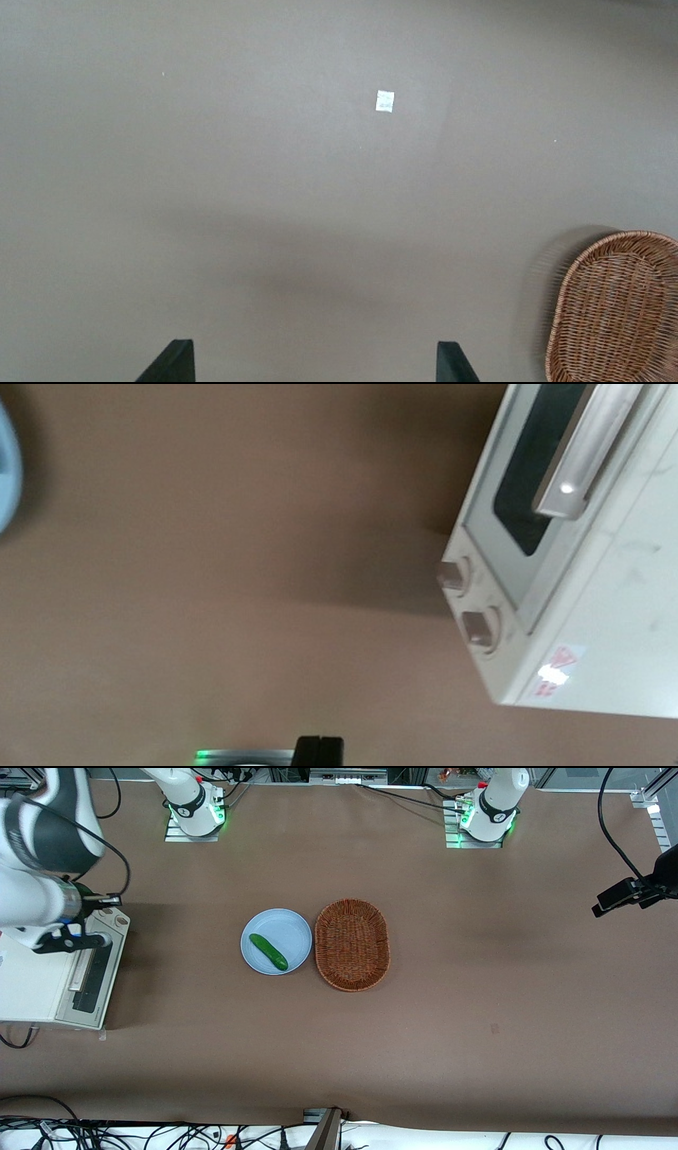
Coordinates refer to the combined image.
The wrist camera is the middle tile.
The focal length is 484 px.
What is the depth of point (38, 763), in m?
0.615
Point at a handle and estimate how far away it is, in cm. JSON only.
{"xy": [613, 408], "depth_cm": 24.5}
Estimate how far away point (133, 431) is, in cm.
40.0
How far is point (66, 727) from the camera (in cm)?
58.6
